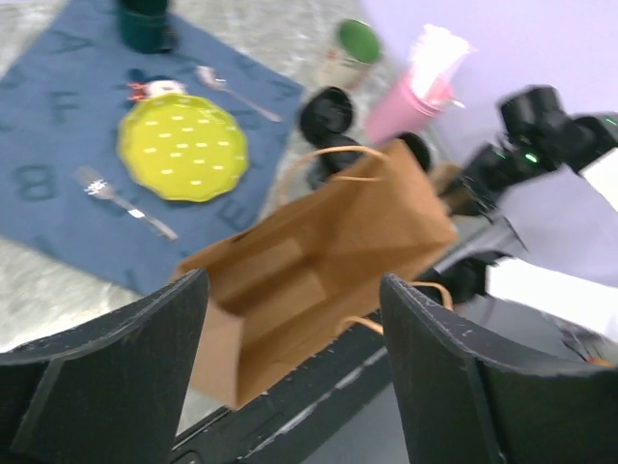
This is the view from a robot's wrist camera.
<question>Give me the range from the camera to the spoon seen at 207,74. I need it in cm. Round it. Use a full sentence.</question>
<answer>Judging by eye, the spoon seen at 207,74 is 67 centimetres from the camera.</answer>
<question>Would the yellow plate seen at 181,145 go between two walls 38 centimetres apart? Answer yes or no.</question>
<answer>yes</answer>
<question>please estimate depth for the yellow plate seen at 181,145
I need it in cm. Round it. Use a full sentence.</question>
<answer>In camera coordinates, the yellow plate seen at 181,145 has a depth of 62 centimetres.</answer>
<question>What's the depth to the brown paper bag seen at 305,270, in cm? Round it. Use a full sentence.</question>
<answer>The distance between the lens and the brown paper bag seen at 305,270 is 64 centimetres.</answer>
